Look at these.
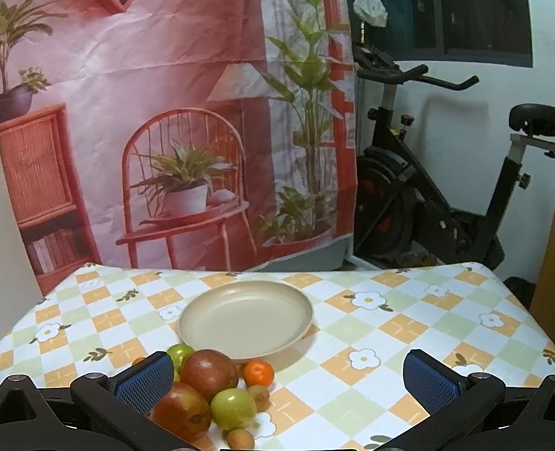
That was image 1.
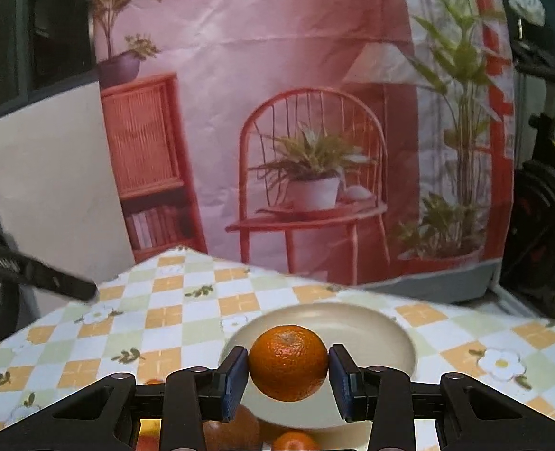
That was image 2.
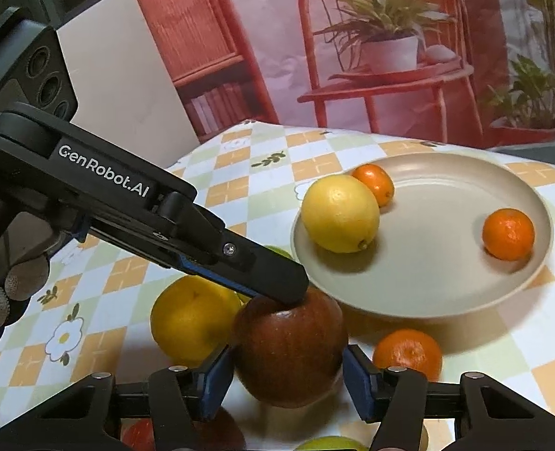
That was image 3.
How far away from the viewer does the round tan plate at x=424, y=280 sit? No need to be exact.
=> ~22 cm.
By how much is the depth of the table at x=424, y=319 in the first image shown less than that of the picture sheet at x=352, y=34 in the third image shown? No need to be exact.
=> 25 cm.
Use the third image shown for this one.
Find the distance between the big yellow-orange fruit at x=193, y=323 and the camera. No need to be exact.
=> ~19 cm.
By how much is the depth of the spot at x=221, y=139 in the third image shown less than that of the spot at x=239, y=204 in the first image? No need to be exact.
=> 58 cm.
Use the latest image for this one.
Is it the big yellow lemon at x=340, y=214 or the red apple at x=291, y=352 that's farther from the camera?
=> The big yellow lemon.
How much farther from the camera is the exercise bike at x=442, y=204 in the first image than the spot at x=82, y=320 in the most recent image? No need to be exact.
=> 81 cm.
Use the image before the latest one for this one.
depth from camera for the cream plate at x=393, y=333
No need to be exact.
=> ~35 cm.
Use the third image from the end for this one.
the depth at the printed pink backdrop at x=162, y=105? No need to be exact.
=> ~96 cm.
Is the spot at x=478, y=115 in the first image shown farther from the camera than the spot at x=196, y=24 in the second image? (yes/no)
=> Yes.
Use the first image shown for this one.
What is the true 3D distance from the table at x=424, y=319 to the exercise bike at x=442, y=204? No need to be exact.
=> ~76 cm.
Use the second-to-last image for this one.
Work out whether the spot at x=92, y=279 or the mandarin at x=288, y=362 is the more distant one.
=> The spot at x=92, y=279.
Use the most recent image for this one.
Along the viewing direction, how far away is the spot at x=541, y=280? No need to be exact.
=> ~19 cm.
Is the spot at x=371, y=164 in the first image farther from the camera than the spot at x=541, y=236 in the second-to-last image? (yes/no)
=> Yes.
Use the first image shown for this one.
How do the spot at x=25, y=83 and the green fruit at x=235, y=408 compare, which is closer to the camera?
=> The green fruit at x=235, y=408.
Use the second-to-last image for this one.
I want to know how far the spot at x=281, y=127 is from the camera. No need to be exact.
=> ~90 cm.
